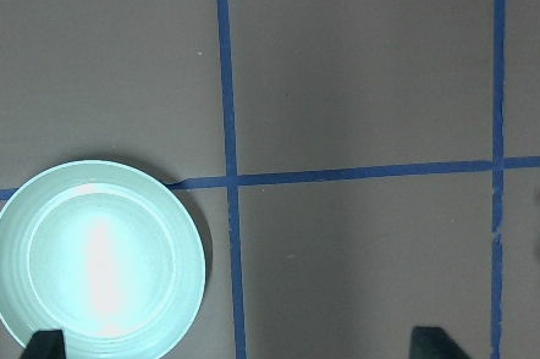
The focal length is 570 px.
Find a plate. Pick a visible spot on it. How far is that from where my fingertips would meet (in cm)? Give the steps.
Where the fingertips would meet: pixel (236, 340), depth ~ 15.9 cm
Plate: pixel (97, 253), depth ~ 52.8 cm
Ahead = object depth - fingertip depth = 52.8 - 15.9 = 36.9 cm
Right of the fingertips ~ -10.2 cm
Down from the fingertips ~ 0.9 cm
Straight-line distance = sqrt(ahead**2 + right**2 + down**2) = sqrt(36.9**2 + (-10.2)**2 + 0.9**2) = 38.3 cm
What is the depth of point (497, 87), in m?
0.505
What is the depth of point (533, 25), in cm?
49.7
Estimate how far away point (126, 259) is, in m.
0.528
